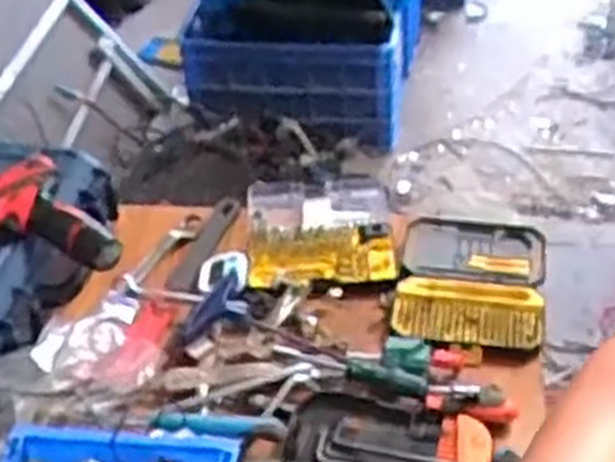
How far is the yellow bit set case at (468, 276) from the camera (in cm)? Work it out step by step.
Endpoints: (392, 301), (545, 301)
Actual span ~ 19.5 cm
Span in the image = 545 - 392 = 153 px
Focal length ~ 990 px
Depth = focal length * actual span / span in the image = 990 * 19.5 / 153 = 126.2 cm
